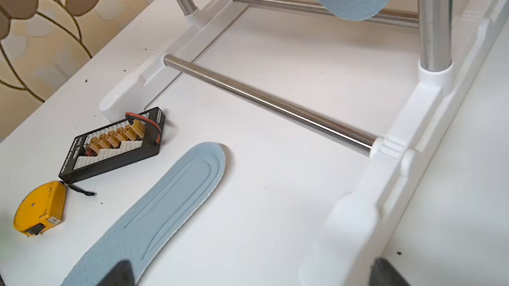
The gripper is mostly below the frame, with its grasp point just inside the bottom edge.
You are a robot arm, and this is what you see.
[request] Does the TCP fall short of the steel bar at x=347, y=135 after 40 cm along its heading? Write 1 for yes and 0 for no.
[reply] 0
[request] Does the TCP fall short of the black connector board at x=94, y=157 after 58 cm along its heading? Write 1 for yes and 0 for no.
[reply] 0
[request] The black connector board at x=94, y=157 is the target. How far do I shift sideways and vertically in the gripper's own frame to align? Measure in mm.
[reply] 211 to the left and 168 down
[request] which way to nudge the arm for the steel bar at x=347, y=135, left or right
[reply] right
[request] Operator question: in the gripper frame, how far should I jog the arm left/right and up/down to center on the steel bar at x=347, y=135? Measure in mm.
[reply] 94 to the right and 81 down
